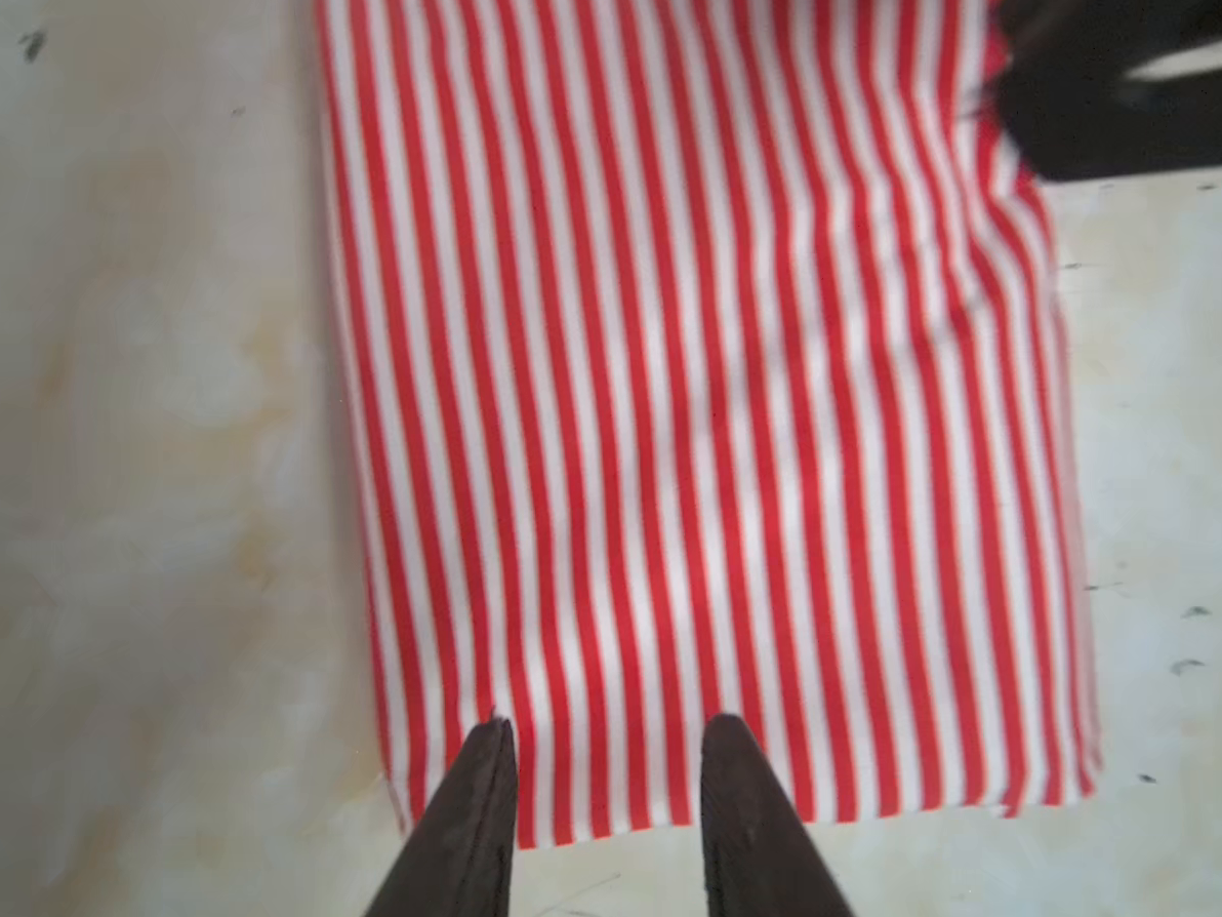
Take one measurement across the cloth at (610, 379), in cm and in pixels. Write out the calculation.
True size ≈ 19.3 cm
Opposite edges: (348, 400), (1063, 343)
Apparent size = √((1063 − 348)² + (400 − 343)²) = 717 px
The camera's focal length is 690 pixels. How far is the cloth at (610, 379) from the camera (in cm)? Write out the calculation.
Depth = focal length × true size ÷ apparent size = 690 × 19.3 ÷ 717 = 18.6 cm
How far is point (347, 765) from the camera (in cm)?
18.9
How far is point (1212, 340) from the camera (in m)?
0.193
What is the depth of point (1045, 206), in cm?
18.9
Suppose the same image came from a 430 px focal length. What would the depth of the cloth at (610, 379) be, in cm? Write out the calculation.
Depth = focal length × true size ÷ apparent size = 430 × 19.3 ÷ 717 = 11.6 cm
